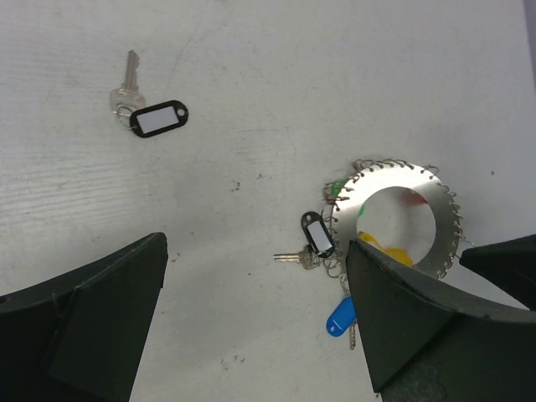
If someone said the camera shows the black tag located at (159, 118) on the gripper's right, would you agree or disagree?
Disagree.
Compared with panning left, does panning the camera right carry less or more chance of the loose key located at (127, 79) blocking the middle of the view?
Less.
